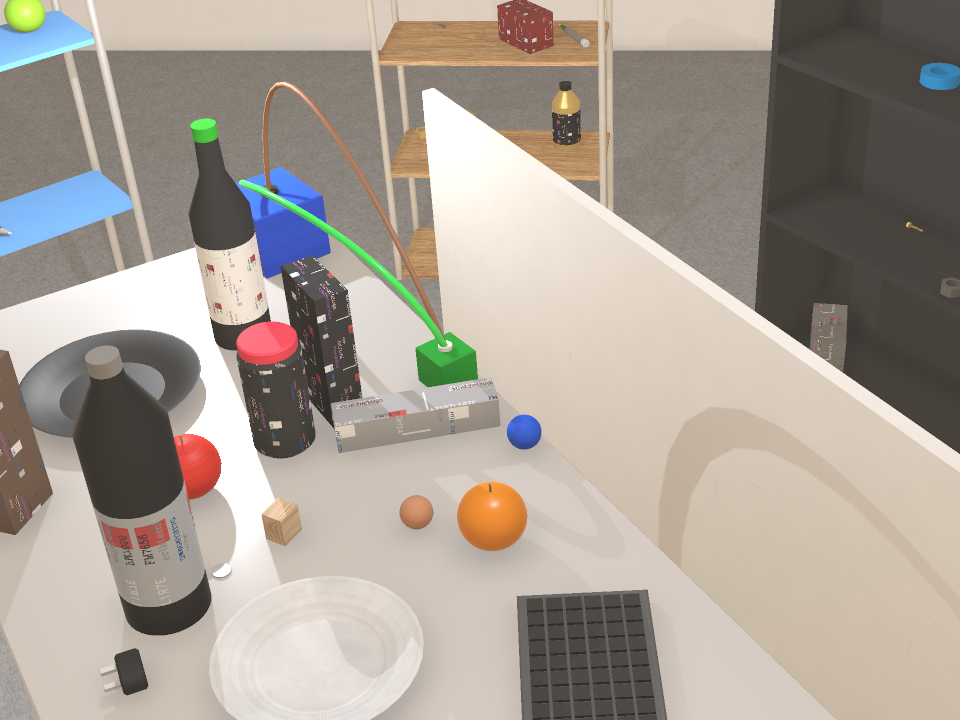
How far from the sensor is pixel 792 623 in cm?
167.0

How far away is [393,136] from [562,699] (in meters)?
3.076

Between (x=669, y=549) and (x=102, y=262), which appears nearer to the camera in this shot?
(x=669, y=549)

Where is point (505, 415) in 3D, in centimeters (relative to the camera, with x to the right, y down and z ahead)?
(3.0, 6.6, 163.7)

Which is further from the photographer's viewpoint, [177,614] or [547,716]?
[177,614]

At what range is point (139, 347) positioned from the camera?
1.780m

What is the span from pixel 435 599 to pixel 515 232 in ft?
2.365

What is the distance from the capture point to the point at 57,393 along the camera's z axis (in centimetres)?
171.9

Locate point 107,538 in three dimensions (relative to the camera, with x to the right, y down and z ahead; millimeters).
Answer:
(-354, 170, 1318)

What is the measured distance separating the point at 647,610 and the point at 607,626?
1.81 inches

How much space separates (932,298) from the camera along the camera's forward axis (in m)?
2.203

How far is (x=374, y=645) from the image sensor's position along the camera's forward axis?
4.414 ft

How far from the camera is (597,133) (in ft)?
11.246

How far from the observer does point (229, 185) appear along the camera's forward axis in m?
1.676

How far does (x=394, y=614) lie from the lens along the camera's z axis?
1361 millimetres

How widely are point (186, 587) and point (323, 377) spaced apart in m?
0.332

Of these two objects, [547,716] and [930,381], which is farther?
[930,381]
